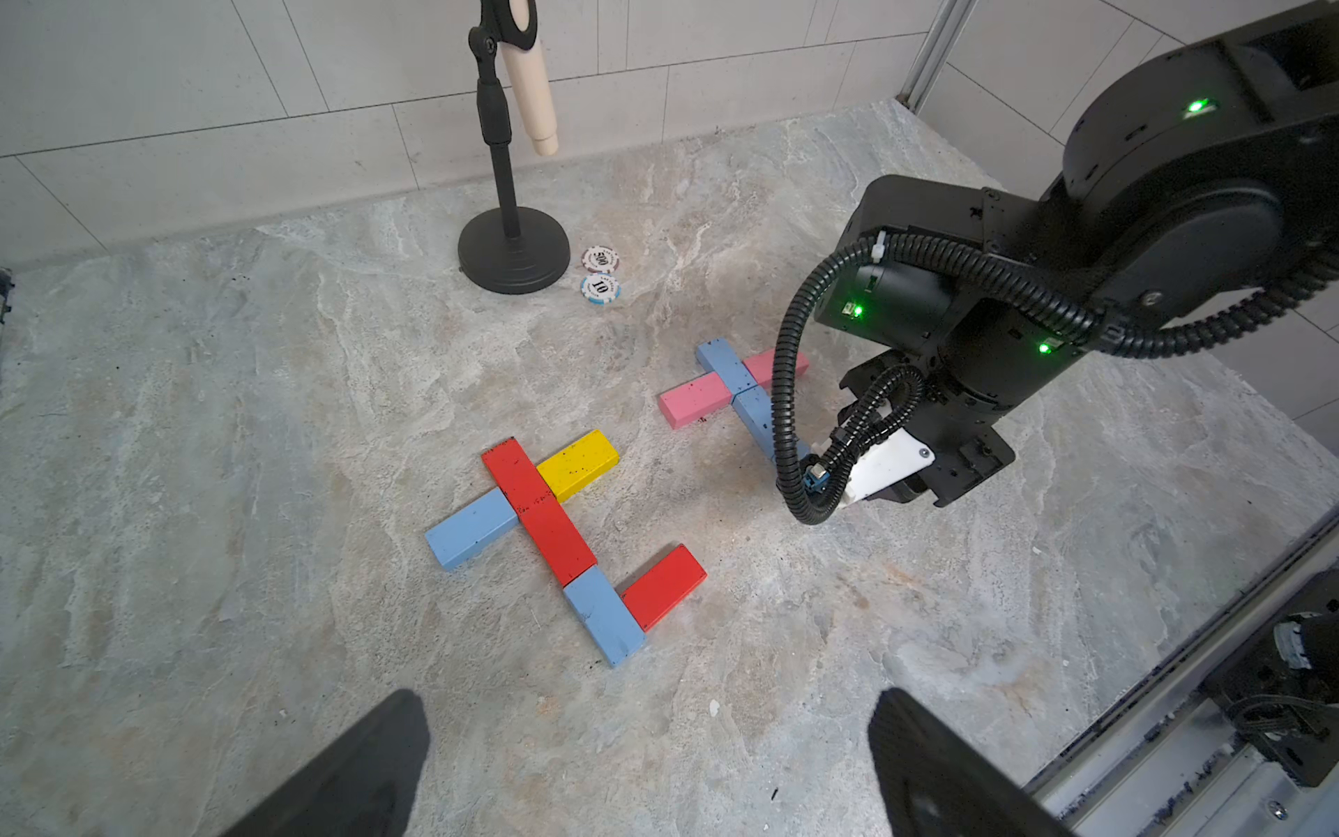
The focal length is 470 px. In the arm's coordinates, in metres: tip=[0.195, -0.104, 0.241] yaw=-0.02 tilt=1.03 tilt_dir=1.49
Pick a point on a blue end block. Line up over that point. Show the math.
Blue end block: at (616, 632)
Going straight down, the gripper lands at: (611, 735)
Gap right in the picture ~ 0.000 m
Gap up in the picture ~ 0.055 m
Picture right, in the arm's axes = (cos(yaw), sin(yaw)) = (cos(-0.02), sin(-0.02)) = (1.000, -0.020)
Picture up, in the arm's axes = (-sin(yaw), cos(yaw)) = (0.020, 1.000)
Move = gap right * picture right + gap up * picture up = 0.000 * (1.000, -0.020) + 0.055 * (0.020, 1.000) = (0.001, 0.055) m
New position = tip + move = (0.195, -0.104) + (0.001, 0.055) = (0.196, -0.049) m
Length of the move = sqrt(0.001**2 + 0.055**2) = 0.055 m
Lined up before the move (within 0.02 m)? 0.055 >= 0.02, so no
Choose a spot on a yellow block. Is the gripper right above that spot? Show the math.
Yellow block: at (588, 457)
Going straight down, the gripper lands at: (611, 735)
Gap right in the picture ~ -0.028 m
Gap up in the picture ~ 0.178 m
Picture right, in the arm's axes = (cos(yaw), sin(yaw)) = (cos(-0.02), sin(-0.02)) = (1.000, -0.020)
Picture up, in the arm's axes = (-sin(yaw), cos(yaw)) = (0.020, 1.000)
Move = gap right * picture right + gap up * picture up = -0.028 * (1.000, -0.020) + 0.178 * (0.020, 1.000) = (-0.024, 0.179) m
New position = tip + move = (0.195, -0.104) + (-0.024, 0.179) = (0.171, 0.075) m
Length of the move = sqrt((-0.024)**2 + 0.179**2) = 0.181 m
Lined up (within 0.02 m)? 0.181 >= 0.02, so no
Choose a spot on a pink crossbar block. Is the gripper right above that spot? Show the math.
Pink crossbar block: at (694, 399)
Going straight down, the gripper lands at: (611, 735)
Gap right in the picture ~ 0.063 m
Gap up in the picture ~ 0.238 m
Picture right, in the arm's axes = (cos(yaw), sin(yaw)) = (cos(-0.02), sin(-0.02)) = (1.000, -0.020)
Picture up, in the arm's axes = (-sin(yaw), cos(yaw)) = (0.020, 1.000)
Move = gap right * picture right + gap up * picture up = 0.063 * (1.000, -0.020) + 0.238 * (0.020, 1.000) = (0.068, 0.237) m
New position = tip + move = (0.195, -0.104) + (0.068, 0.237) = (0.263, 0.133) m
Length of the move = sqrt(0.068**2 + 0.237**2) = 0.247 m
Lined up (within 0.02 m)? 0.247 >= 0.02, so no
